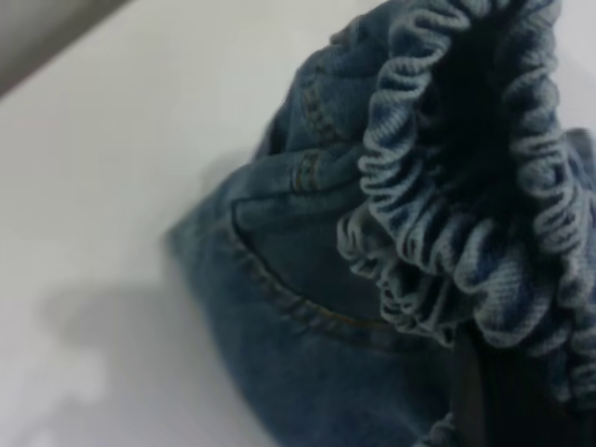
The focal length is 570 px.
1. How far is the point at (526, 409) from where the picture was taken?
9.1 centimetres
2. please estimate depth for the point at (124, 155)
31.0 centimetres
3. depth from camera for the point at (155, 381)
27.8 centimetres
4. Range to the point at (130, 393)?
27.5 centimetres
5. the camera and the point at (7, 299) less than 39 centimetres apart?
yes
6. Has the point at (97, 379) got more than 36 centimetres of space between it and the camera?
no
